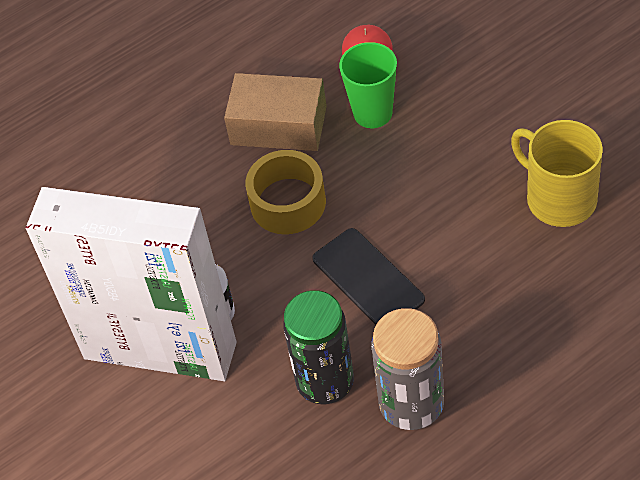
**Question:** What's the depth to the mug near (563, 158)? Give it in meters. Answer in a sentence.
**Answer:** The depth is 1.88 m.

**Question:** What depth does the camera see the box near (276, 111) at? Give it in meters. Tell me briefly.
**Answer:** 1.92 m, roughly.

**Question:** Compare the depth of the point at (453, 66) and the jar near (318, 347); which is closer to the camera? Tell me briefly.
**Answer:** the jar near (318, 347)

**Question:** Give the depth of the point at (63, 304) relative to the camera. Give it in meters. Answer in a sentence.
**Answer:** It's about 1.70 m away.

